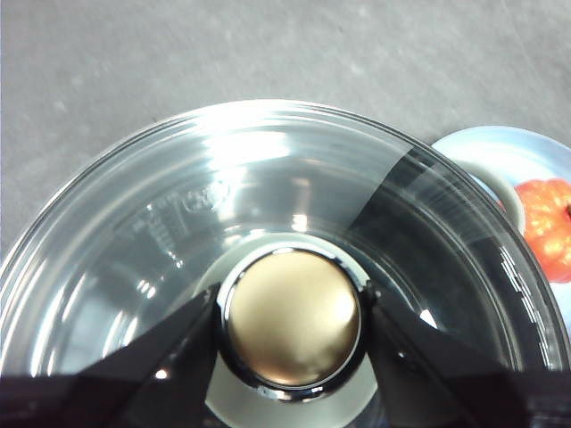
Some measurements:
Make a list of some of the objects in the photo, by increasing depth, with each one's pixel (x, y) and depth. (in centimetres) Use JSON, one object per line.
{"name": "white cup", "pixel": [514, 209], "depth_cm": 22.2}
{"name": "red tomato", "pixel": [547, 204], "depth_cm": 29.7}
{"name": "light blue plate", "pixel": [518, 155], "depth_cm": 37.2}

